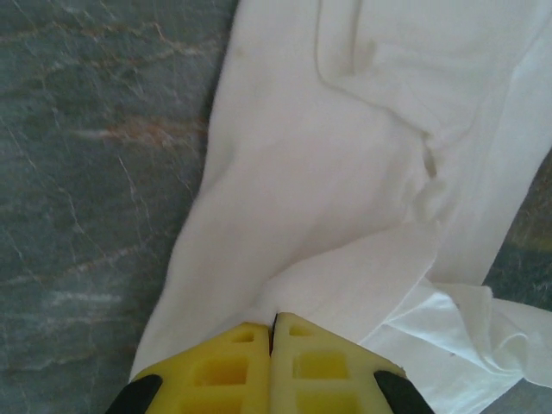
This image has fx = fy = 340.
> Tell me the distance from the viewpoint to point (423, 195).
7.1 in.
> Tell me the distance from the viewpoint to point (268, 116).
5.3 in.
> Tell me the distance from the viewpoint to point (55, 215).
4.9 in.
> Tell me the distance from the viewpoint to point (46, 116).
4.4 in.
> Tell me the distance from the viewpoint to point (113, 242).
5.3 in.
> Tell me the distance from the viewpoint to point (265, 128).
5.3 in.
